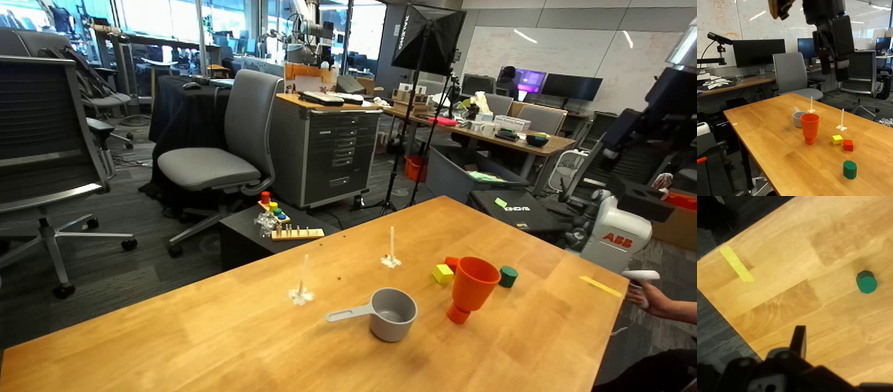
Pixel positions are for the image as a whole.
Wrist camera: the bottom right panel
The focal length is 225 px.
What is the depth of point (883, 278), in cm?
48.8
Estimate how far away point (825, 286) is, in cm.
50.0
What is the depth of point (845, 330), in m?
0.55
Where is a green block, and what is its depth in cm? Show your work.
Position in the image: (867, 284)
Edge pixels: (861, 271), (871, 292)
Size in the image = √((871 − 861)² + (292 − 271)²) = 23 px
True size ≈ 5.0 cm
Distance from the camera = focal length × true size ÷ size in the image = 225 × 5.0 ÷ 23 = 48.9 cm
